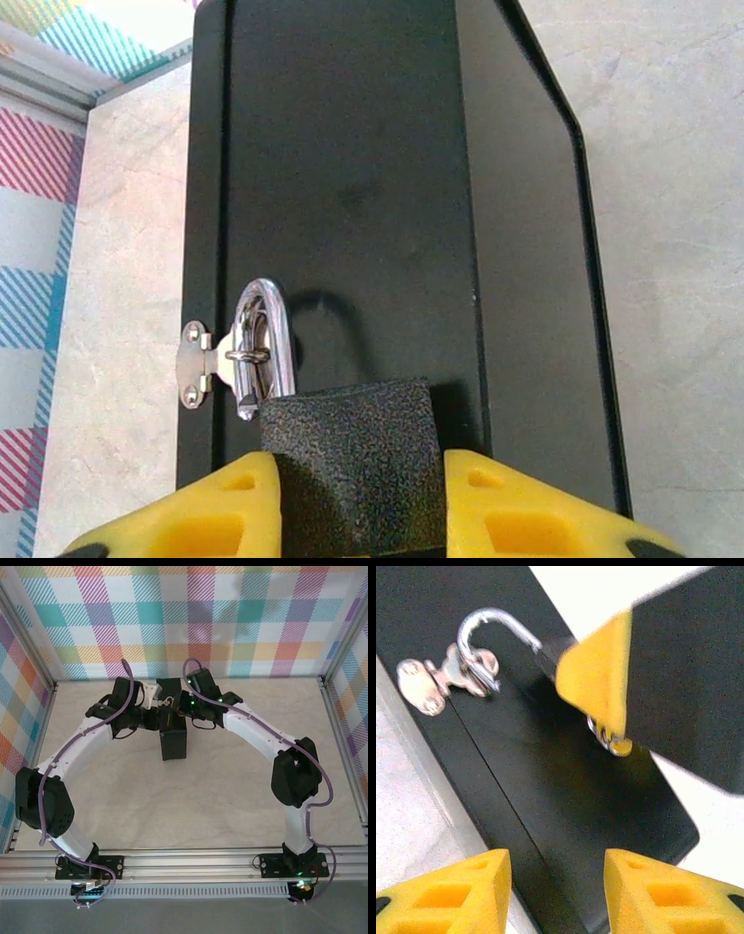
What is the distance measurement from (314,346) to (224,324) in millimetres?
31

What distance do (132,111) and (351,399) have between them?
53.7cm

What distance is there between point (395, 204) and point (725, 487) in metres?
0.199

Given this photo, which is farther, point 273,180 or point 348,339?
point 273,180

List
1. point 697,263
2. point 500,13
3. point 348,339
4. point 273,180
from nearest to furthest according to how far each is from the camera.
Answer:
point 348,339, point 273,180, point 500,13, point 697,263

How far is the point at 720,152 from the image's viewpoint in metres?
0.238

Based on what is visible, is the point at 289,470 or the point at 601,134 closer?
the point at 289,470

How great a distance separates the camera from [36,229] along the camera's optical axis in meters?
0.583

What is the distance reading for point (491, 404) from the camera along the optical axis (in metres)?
0.099

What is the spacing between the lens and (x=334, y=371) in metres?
0.117

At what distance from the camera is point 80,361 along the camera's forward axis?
0.510 meters

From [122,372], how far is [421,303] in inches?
17.09

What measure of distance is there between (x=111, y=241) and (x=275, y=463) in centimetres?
49.4

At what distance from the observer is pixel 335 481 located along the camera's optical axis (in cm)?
8.7

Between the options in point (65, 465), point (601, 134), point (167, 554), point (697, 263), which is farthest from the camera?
point (65, 465)

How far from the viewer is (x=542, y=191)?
0.174m

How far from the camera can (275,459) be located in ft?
0.293

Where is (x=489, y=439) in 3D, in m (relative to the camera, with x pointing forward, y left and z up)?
(0.097, -0.021, -0.030)

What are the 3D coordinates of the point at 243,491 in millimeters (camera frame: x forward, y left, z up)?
(75, 19, -31)

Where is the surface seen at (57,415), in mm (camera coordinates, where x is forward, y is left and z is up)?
(519, 320, -139)

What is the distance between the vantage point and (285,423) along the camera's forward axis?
91mm

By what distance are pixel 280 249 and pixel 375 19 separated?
6.1 centimetres
